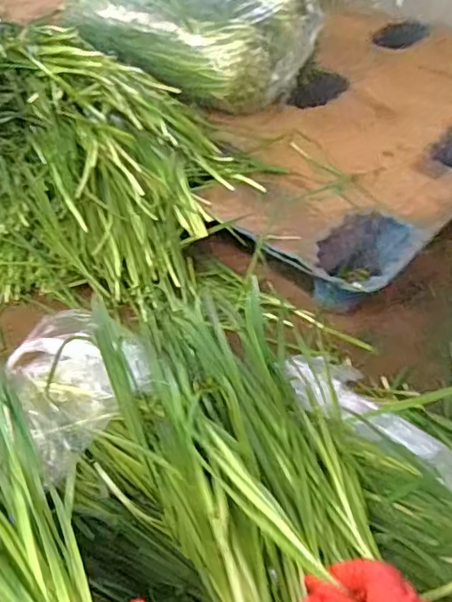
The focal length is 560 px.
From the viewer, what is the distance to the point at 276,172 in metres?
1.173

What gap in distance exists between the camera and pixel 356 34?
5.436 feet

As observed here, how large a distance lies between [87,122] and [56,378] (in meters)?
0.609

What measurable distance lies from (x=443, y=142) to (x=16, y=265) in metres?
0.927

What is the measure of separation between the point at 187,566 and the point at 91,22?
1216 mm

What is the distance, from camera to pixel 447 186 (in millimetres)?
1178

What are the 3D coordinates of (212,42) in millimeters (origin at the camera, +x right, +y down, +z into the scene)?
(-38, -525, 1205)

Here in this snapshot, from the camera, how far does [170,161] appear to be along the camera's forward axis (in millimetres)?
1084

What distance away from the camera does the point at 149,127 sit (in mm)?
1112

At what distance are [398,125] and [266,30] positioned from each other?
36.6 centimetres

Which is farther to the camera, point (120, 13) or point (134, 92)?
point (120, 13)

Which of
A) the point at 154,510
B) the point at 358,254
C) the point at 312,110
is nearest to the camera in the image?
the point at 154,510

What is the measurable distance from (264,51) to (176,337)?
76.9 cm

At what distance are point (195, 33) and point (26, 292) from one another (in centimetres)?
64.4

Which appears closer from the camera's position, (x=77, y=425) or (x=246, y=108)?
(x=77, y=425)

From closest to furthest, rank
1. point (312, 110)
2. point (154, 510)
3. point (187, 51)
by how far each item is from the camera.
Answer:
point (154, 510), point (187, 51), point (312, 110)

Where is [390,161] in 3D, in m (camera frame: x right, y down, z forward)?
(0.325, -0.281, 1.243)

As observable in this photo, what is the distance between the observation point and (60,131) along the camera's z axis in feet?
3.365

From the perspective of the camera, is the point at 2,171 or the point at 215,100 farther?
the point at 215,100

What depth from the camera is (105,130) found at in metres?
1.051

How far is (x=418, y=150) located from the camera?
126.7cm

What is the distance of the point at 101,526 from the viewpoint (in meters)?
0.533

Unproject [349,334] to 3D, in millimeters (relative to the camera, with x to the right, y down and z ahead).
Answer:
(217, 65, 1064)
